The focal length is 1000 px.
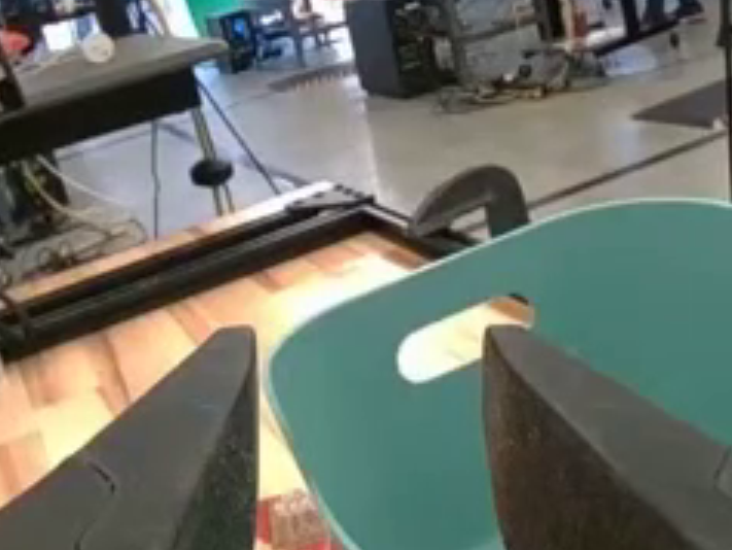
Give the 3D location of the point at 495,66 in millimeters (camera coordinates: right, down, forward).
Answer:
(658, -1076, 5140)

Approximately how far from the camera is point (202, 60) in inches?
42.79

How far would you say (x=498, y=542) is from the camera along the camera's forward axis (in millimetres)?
409

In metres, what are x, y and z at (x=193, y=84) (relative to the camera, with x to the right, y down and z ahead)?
(-0.193, -0.211, 1.089)

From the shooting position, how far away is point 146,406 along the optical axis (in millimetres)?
84

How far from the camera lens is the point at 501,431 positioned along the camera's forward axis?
0.331 feet

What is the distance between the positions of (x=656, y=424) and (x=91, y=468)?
0.044 m

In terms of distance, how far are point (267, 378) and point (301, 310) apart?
36.6cm

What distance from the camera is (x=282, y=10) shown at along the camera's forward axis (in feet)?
18.228

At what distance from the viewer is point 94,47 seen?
116.1 cm

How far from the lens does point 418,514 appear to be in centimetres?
39.4

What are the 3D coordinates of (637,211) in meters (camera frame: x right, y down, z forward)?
(0.105, -0.025, 0.398)

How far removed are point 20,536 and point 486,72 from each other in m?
5.248

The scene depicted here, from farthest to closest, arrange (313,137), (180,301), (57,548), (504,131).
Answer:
(313,137) → (504,131) → (180,301) → (57,548)

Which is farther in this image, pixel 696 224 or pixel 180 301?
pixel 180 301

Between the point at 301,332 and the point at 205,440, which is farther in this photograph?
the point at 301,332

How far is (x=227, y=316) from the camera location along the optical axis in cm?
71.9

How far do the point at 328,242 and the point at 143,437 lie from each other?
0.740 meters

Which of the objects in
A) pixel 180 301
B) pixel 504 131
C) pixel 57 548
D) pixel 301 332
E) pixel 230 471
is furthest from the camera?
pixel 504 131

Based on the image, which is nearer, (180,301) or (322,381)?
(322,381)

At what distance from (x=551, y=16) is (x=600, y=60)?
33.9 centimetres

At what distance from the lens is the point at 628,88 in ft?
14.490

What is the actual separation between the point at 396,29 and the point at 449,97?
46.3cm
